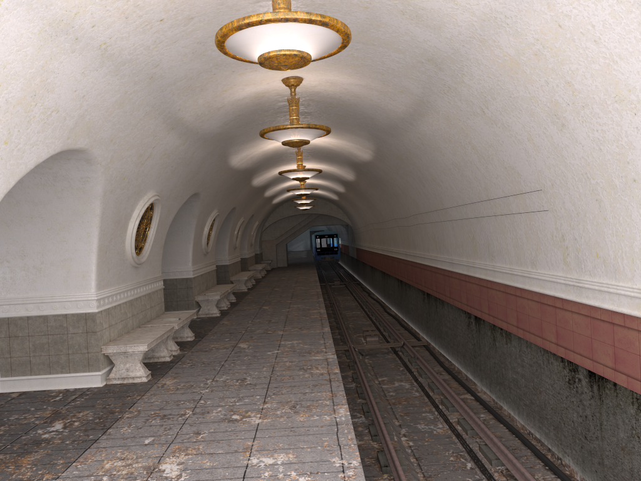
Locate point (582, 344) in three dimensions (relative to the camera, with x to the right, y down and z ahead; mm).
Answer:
(2712, 1073, 5747)

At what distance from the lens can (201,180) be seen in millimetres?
11349

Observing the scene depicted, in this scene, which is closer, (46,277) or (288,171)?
(46,277)

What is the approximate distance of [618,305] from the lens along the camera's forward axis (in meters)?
5.00

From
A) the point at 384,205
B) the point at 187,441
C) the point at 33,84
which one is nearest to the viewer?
the point at 33,84

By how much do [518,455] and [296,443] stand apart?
3.38m

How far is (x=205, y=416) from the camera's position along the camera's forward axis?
5753 mm

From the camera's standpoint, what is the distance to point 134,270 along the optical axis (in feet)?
29.2

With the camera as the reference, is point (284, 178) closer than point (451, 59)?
No

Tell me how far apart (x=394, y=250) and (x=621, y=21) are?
1459 centimetres

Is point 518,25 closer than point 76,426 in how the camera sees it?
Yes

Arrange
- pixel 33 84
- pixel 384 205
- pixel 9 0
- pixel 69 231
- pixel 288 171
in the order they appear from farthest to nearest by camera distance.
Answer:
pixel 384 205, pixel 288 171, pixel 69 231, pixel 33 84, pixel 9 0

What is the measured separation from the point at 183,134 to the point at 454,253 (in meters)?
5.45

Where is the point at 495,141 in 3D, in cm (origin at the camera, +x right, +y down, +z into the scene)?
(206, -117, 654)

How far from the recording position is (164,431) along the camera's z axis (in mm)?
5378

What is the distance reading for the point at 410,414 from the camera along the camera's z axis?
29.2 feet

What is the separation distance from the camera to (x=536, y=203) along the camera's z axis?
635 cm

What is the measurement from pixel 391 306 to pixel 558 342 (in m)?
13.9

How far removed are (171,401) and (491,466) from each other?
12.5 ft

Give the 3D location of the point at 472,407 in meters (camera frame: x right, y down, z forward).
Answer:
(2.40, 2.62, 8.73)

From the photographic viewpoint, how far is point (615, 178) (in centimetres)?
465

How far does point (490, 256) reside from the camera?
8.45 metres

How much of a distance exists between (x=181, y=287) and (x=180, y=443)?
8.51 metres
